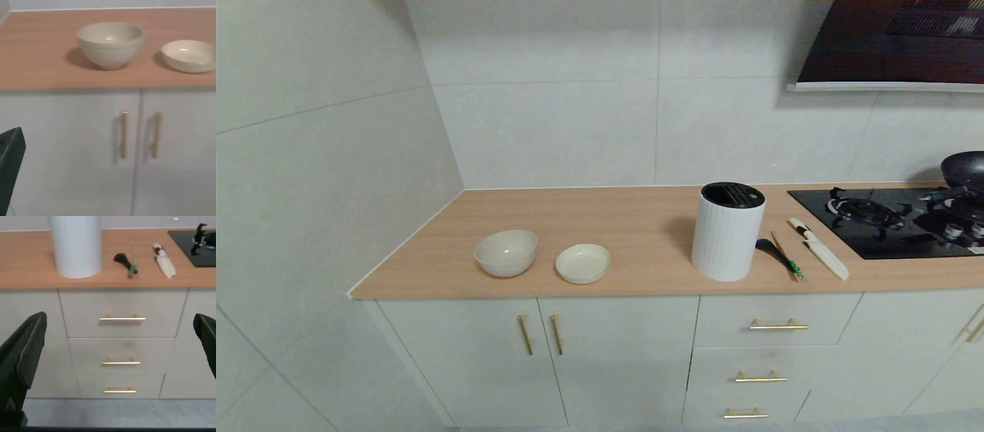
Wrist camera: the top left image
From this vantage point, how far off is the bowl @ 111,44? about 20.2 inches
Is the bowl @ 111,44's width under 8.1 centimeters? no
